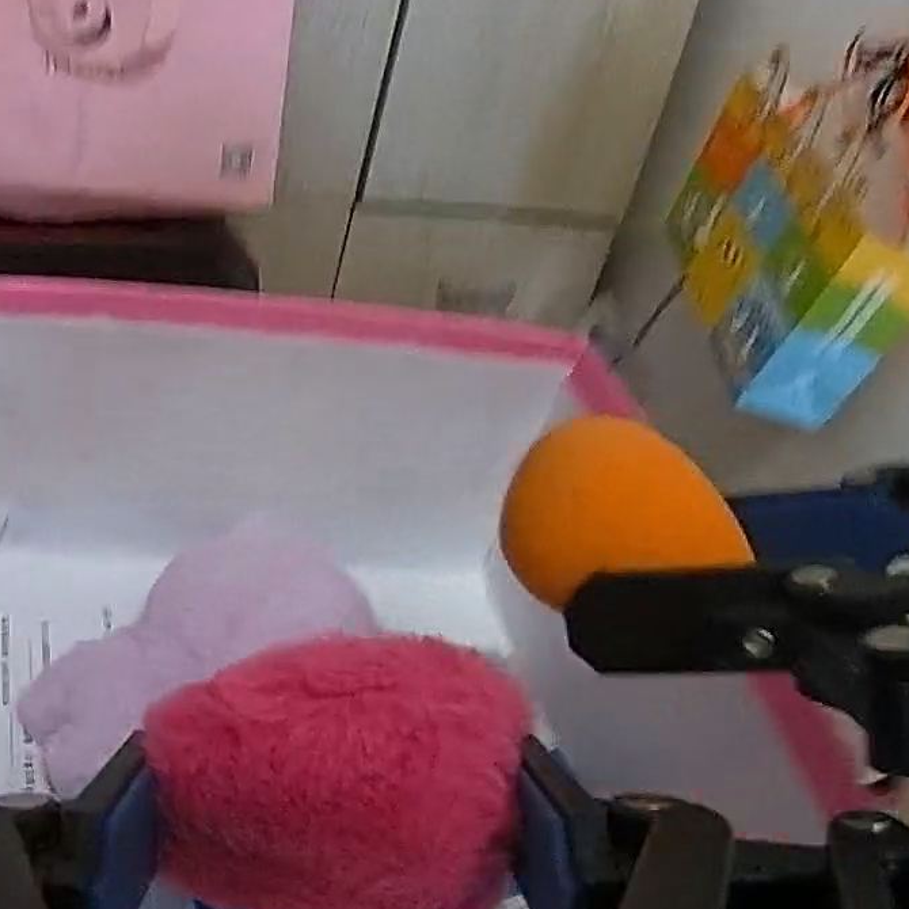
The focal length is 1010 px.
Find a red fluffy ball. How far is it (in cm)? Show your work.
Pixel: (338, 780)
Edges: (160, 799), (514, 799)
Size in the image = 514 - 160 = 354 px
Physical size ~ 4.6 cm
Depth = focal length * physical size / size in the image = 1010 * 4.6 / 354 = 13.1 cm
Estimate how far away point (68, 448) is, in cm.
30.9
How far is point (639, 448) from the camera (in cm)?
17.7
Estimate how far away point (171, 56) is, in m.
0.729
